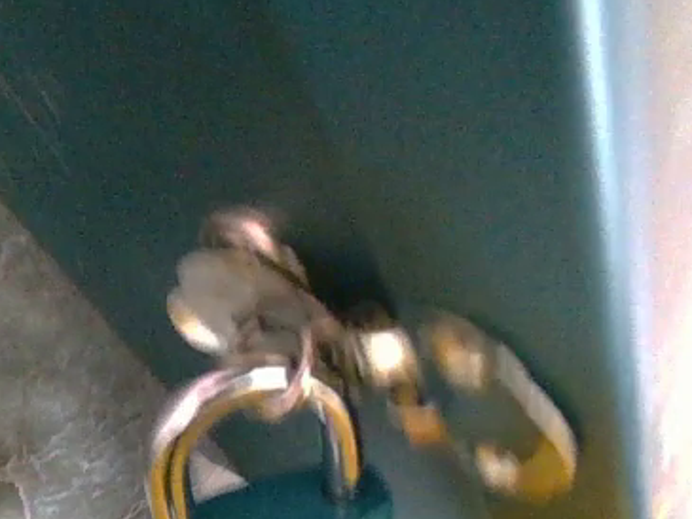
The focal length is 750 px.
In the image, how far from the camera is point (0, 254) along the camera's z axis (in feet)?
0.29

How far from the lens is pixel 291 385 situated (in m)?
0.07

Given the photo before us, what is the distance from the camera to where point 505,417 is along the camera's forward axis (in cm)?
6.1

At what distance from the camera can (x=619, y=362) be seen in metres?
0.05

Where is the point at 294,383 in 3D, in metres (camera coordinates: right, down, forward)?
(-0.004, 0.011, 0.065)

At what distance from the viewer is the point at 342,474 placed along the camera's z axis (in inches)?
2.88

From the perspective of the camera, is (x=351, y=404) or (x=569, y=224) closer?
(x=569, y=224)

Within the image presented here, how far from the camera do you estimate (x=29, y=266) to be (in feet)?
0.31

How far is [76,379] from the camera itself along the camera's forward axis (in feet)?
0.34

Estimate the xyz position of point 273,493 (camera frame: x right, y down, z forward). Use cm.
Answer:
(-0.8, 2.5, 7.8)

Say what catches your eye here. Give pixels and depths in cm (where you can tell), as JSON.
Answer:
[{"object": "blurred metal clasp", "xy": [277, 305], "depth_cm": 6.4}, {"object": "silver shackle", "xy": [249, 429]}]

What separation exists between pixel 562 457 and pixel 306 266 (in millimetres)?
26

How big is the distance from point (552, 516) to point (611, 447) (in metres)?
0.02

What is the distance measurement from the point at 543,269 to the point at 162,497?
0.04 metres

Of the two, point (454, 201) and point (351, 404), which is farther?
point (351, 404)

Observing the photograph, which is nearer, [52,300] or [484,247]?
[484,247]

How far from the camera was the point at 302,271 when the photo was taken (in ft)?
0.21
